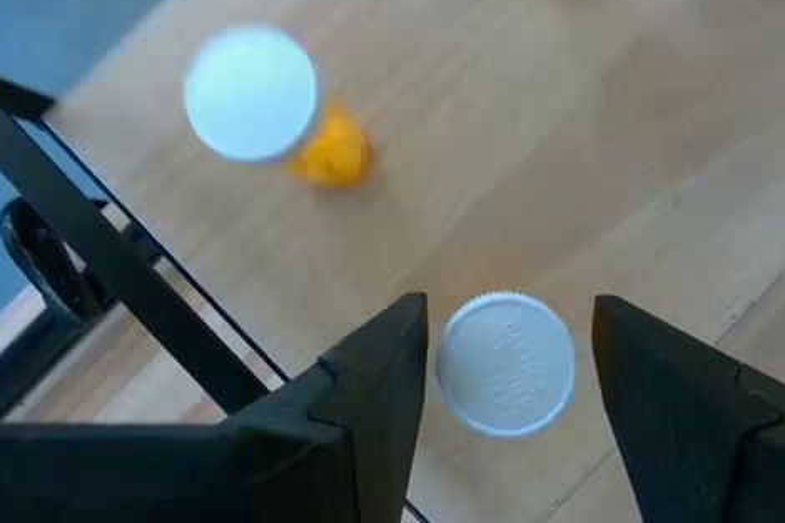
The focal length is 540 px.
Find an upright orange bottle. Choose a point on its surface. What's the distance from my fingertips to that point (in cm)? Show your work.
Where the fingertips would meet: pixel (521, 321), depth ≈ 11.0 cm
Upright orange bottle: pixel (505, 363), depth ≈ 10.1 cm
Forward = object depth − fingertip depth = 10.1 − 11.0 = -0.9 cm
Right of the fingertips ≈ -0.4 cm
Down from the fingertips ≈ 0.6 cm
Total distance = √(forward² + right² + down²) = √((-0.9)² + (-0.4)² + 0.6²) = 1.2 cm
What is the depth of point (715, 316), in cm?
15.8
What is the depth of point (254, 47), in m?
0.105
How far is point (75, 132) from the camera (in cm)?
16.8
